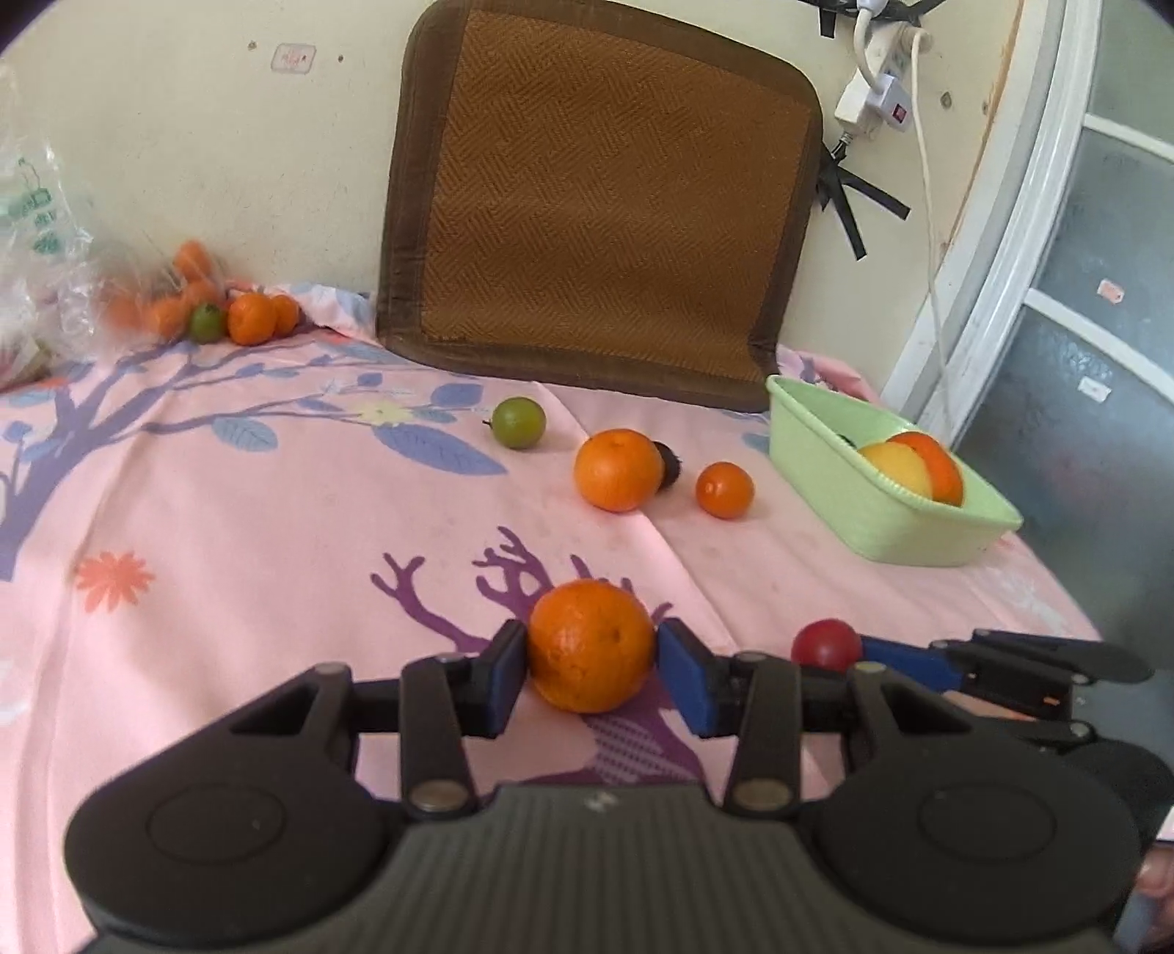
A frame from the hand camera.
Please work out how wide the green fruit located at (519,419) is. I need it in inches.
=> Best guess: 1.1 in.
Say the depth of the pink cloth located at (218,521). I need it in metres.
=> Close to 0.165 m.
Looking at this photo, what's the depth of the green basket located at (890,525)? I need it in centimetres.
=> About 26.9 cm.
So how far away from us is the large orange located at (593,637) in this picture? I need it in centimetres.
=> 13.6 cm.
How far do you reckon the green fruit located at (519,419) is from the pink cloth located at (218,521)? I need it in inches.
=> Roughly 5.9 in in a straight line.
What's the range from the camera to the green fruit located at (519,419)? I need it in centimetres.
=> Roughly 26.6 cm.
